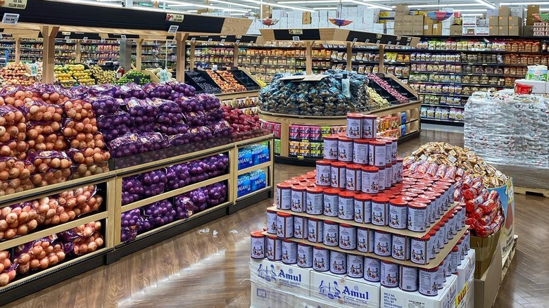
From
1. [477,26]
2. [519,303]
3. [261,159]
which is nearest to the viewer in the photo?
[519,303]

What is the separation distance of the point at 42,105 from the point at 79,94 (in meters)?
0.74

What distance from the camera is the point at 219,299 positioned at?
3.55 metres

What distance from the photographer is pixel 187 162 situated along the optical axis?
504 cm

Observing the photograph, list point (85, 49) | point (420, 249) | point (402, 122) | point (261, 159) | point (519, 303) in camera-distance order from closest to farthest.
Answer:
point (420, 249)
point (519, 303)
point (261, 159)
point (402, 122)
point (85, 49)

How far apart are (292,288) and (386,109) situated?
704cm

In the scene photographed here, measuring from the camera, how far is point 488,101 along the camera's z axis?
6707 millimetres

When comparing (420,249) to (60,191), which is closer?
(420,249)

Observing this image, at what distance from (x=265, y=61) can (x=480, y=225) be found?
12233mm

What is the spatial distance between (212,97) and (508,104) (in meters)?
3.82

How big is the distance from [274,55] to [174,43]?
4917 mm

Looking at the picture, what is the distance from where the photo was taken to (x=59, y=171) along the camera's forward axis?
3725mm

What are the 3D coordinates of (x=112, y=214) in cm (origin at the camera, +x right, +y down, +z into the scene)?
(-131, 49, 413)

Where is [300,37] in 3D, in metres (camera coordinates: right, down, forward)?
(0.42, -1.86, 8.14)

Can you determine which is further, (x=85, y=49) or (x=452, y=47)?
(x=85, y=49)

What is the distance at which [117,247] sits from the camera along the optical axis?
4.22 meters

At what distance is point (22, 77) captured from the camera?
10.5 metres

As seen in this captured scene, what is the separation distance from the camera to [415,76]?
1357cm

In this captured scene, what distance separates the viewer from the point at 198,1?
931 inches

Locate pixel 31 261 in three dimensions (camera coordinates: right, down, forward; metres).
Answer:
(-1.71, 0.75, 3.59)

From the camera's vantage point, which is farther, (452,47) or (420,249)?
(452,47)

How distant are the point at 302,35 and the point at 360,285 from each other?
5964 mm

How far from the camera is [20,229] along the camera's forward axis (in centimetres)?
348
